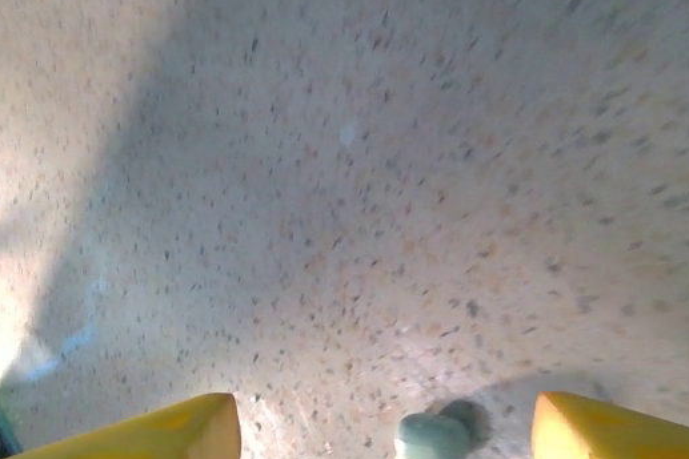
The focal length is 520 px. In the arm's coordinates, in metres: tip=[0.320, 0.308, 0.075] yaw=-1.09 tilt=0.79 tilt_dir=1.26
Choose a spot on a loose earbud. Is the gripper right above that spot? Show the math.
Loose earbud: at (427, 447)
Going straight down, the gripper lands at: (514, 364)
Gap right in the picture ≈ -0.022 m
Gap up in the picture ≈ -0.023 m
Picture right, in the arm's axes = (cos(yaw), sin(yaw)) = (cos(-1.09), sin(-1.09)) = (0.462, -0.887)
Picture up, in the arm's axes = (-sin(yaw), cos(yaw)) = (0.887, 0.462)
Move = gap right · picture right + gap up · picture up = -0.022 · (0.462, -0.887) + (-0.023) · (0.887, 0.462) = (-0.031, 0.009) m
Target = tip + move = (0.320, 0.308) + (-0.031, 0.009) = (0.289, 0.317) m
Distance to move = √((-0.031)² + 0.009²) = 0.032 m
Lined up (within 0.02 m)? 0.032 ≥ 0.02, so no
